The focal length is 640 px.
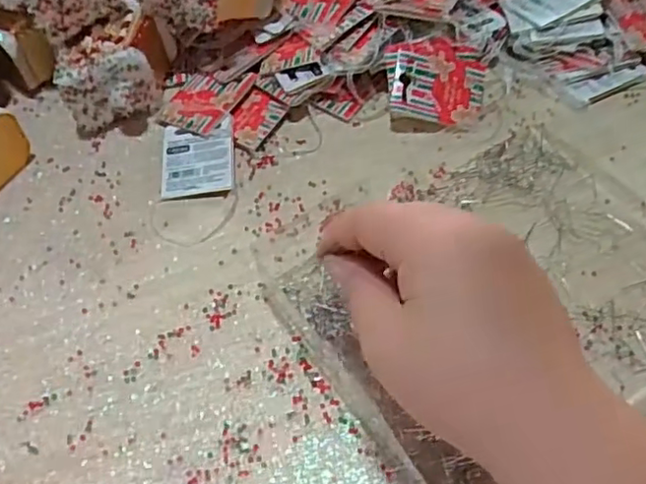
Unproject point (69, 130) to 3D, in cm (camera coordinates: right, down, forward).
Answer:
(-17.1, -7.5, 42.9)

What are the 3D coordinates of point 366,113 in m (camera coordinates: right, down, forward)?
(0.029, -0.085, 0.423)

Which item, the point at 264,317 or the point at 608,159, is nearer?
the point at 264,317

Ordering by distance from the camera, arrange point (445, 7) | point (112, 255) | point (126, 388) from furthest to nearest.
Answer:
1. point (445, 7)
2. point (112, 255)
3. point (126, 388)

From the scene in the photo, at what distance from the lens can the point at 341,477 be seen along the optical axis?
293mm

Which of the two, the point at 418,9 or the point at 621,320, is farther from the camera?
the point at 418,9

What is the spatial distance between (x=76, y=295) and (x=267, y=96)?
17.6 cm

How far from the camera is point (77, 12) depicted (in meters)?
0.401

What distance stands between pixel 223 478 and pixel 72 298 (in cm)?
13.4

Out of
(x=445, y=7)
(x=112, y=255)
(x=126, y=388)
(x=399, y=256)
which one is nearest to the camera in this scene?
(x=399, y=256)

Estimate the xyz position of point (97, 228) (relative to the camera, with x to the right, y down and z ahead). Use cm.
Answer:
(-13.4, -0.8, 37.9)

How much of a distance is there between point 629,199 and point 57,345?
331 mm

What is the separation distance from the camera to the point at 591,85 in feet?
1.381

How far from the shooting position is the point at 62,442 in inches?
12.13

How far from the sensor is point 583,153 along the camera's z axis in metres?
0.394

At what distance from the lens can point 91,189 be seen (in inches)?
15.59

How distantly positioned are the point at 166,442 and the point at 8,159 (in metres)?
0.211

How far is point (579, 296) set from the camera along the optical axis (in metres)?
0.338

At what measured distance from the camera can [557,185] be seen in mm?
379

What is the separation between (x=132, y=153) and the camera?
41.4 centimetres

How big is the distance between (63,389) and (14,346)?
0.133 feet

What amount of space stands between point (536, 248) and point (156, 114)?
10.11 inches

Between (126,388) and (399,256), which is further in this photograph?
(126,388)
